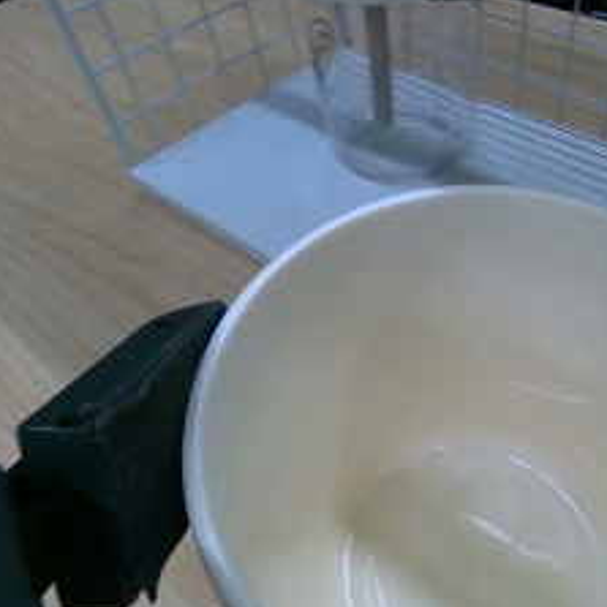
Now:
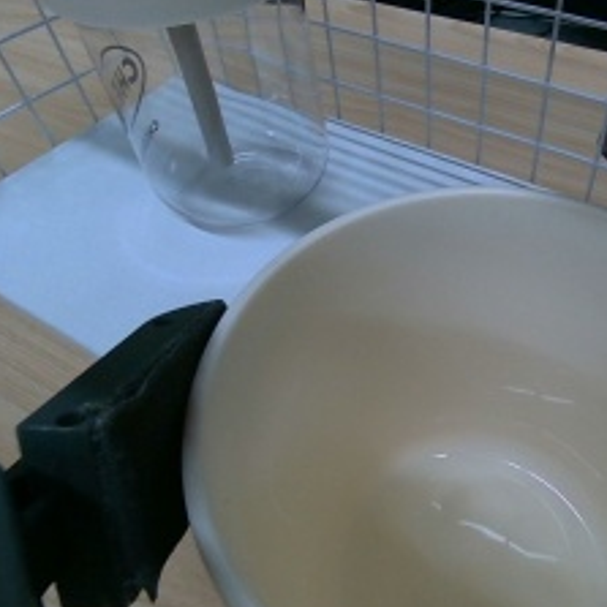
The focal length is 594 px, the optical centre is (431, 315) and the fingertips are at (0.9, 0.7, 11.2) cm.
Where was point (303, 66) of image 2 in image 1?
[461, 51]
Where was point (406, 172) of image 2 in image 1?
[541, 144]
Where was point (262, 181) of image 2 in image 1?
[415, 143]
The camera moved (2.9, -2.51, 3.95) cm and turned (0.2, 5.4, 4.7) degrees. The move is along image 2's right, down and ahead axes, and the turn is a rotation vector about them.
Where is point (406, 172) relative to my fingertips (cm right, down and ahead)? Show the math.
Same point in image 1: (541, 144)
Lens distortion: small
Without the rotation = (541, 144) rotated by (-0.2, -5.4, -4.7) degrees = (470, 142)
Shift in x = 470 − 406 = 64 px
Pixels from centre = 470 − 431 = 39 px
Depth = (focal length × move right − pixels from centre × move ahead) ÷ shift = (594 × 2.9 − 39 × 3.95) ÷ 64 = (1722.6 − 154.05) ÷ 64 = 1568.55 ÷ 64 = 24.5 cm
Right of the camera = (x − centre x) × depth ÷ focal length = (406 − 431) × 24.5 ÷ 594 = -1.0 cm
Down from the camera = (y − centre y) × depth ÷ focal length = (172 − 315) × 24.5 ÷ 594 = -5.9 cm
From the fingertips = (right, down, depth) − fingertips = (-1.0, -5.9, 24.5) − (0.9, 0.7, 11.2) = (-1.9, -6.6, 13.3) cm
Would closing now pinch that exact spot? no
